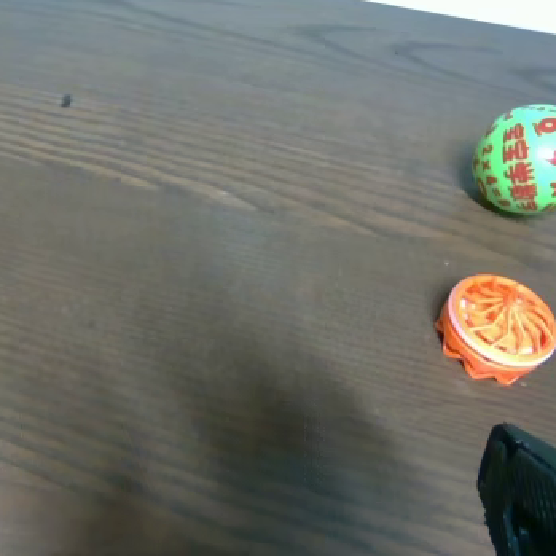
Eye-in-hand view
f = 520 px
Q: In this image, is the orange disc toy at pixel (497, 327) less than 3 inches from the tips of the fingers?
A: no
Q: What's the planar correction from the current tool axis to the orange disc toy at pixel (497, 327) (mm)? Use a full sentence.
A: The in-plane displacement from the gripper axis to the orange disc toy at pixel (497, 327) amounts to 128 millimetres to the right and 58 millimetres down.
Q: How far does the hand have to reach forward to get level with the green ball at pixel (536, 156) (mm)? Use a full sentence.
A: To be level with the green ball at pixel (536, 156), the gripper must still advance 218 millimetres.
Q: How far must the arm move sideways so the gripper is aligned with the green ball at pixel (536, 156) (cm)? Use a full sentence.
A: Seen from the wrist camera, the green ball at pixel (536, 156) is offset from the fingertips by 17.4 centimetres to the right.
